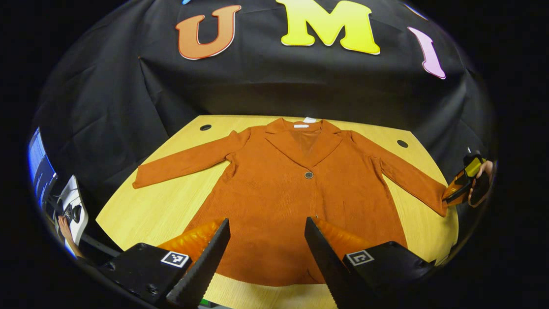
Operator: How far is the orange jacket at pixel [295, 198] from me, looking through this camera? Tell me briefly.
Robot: About 32.6 cm.
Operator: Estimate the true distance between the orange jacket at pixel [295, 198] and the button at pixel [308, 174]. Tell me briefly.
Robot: About 8.1 cm apart.
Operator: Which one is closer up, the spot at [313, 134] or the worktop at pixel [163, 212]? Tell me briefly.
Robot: The worktop at pixel [163, 212], by the look of it.
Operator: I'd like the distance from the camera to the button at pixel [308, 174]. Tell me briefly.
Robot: Maybe 37.8 cm.
